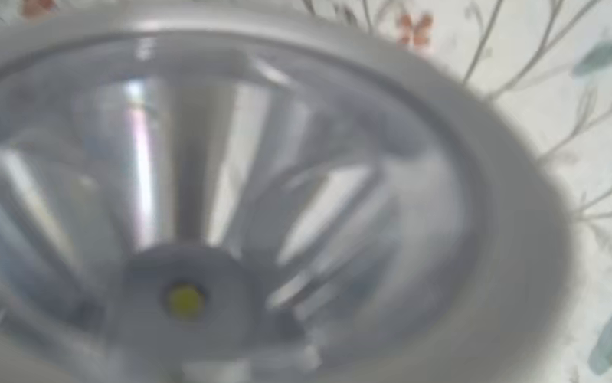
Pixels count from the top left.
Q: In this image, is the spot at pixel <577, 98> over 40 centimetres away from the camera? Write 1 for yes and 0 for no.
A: 0
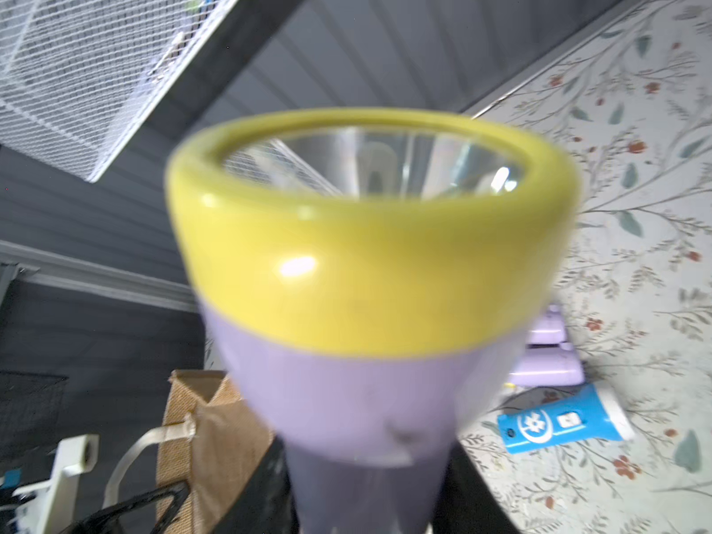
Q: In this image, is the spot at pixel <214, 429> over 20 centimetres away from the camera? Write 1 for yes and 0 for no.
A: 1
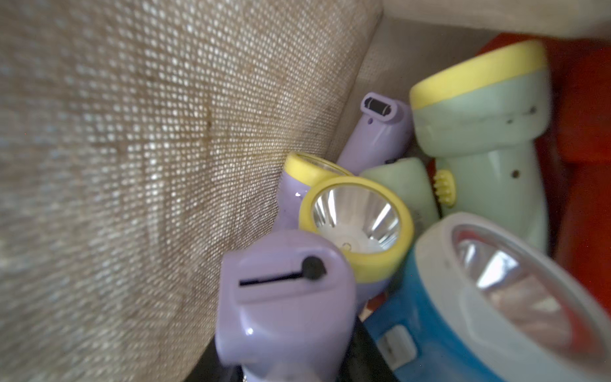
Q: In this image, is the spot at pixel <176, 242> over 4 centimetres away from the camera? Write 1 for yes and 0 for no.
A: 1
